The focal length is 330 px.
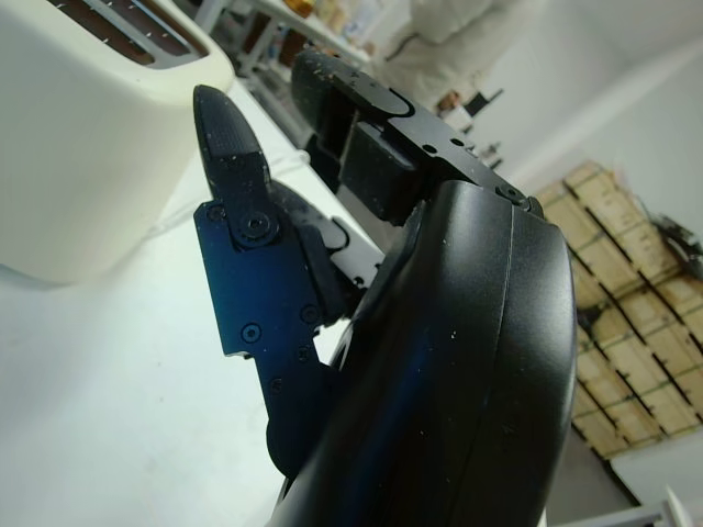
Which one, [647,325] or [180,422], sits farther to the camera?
[647,325]

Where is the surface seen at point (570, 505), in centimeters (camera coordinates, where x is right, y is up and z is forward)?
(151.3, -163.1, 214.1)

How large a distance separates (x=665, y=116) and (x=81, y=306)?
11.764ft

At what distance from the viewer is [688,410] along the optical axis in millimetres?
2387

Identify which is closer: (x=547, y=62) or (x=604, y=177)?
(x=604, y=177)

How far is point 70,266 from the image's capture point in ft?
0.690

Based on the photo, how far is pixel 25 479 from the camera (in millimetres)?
160

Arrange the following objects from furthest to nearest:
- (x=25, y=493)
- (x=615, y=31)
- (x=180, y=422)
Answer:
(x=615, y=31)
(x=180, y=422)
(x=25, y=493)

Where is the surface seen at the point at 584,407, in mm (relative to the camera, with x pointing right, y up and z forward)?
(2035, -1246, 2747)

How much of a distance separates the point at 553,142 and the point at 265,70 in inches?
101.62

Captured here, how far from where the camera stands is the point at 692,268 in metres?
2.181

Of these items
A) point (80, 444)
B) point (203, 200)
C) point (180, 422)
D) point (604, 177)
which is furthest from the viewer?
point (604, 177)

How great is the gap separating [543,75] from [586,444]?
330.8 cm

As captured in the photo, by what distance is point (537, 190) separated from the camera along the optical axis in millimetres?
2848

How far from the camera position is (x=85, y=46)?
0.129 m

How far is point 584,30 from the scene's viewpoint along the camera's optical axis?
9.140ft

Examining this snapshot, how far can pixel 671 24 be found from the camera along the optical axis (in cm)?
242.8

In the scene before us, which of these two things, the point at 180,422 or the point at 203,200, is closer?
the point at 180,422

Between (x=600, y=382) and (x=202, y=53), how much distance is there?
342.5cm

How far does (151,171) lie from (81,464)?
168 millimetres

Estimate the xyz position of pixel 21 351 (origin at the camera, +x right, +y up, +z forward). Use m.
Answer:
(-0.188, -0.055, 0.190)

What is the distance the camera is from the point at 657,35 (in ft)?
8.354
